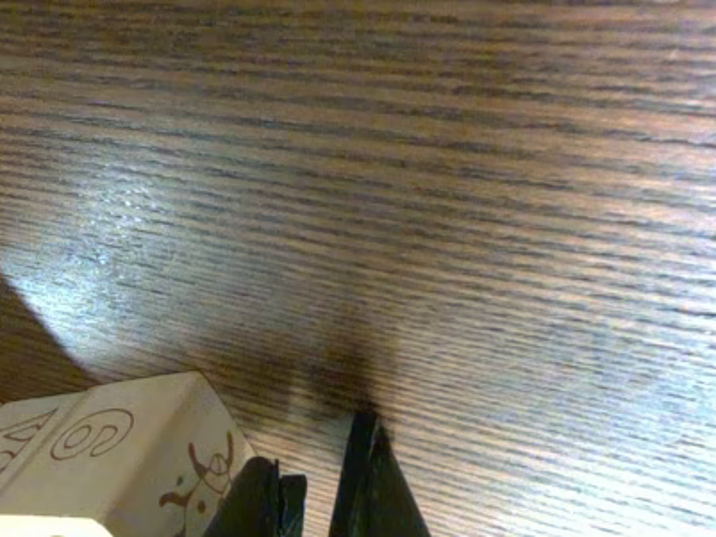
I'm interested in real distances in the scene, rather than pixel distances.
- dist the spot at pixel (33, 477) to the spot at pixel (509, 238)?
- 3.2 in
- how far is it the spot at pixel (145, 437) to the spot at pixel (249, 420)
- 0.8 in
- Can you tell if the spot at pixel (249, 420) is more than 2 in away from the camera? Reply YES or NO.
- YES
